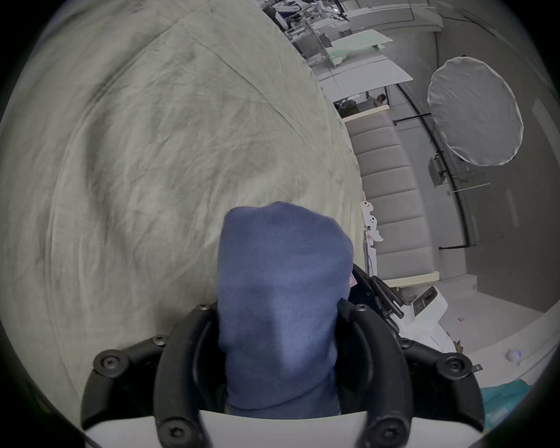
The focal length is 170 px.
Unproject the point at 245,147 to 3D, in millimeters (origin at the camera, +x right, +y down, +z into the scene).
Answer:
(-29, -63, 134)

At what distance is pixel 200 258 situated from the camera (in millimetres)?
86

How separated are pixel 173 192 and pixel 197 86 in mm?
90

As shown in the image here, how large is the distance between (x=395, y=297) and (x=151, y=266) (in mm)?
235

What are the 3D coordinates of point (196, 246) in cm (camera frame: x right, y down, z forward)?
(-4.4, 1.2, 8.5)

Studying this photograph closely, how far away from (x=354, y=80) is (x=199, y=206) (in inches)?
133.76

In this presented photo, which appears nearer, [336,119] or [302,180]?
[302,180]

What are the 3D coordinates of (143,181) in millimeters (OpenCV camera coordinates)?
(-64, -20, 64)

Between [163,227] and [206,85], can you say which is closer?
[163,227]

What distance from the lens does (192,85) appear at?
0.299 ft

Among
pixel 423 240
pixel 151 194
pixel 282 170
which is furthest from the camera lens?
pixel 423 240

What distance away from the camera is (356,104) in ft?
11.957

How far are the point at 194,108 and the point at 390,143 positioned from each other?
118.6 centimetres

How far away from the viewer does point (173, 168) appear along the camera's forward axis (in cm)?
7.9

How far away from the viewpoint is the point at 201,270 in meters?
0.085

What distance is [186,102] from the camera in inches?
3.43

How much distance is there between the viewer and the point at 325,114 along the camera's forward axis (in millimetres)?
551

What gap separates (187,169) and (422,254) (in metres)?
1.060

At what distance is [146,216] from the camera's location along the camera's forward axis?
6.4 cm

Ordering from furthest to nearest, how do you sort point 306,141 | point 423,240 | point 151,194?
point 423,240, point 306,141, point 151,194

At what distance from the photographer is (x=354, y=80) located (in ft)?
6.852

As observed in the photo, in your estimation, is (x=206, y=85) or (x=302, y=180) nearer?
(x=206, y=85)
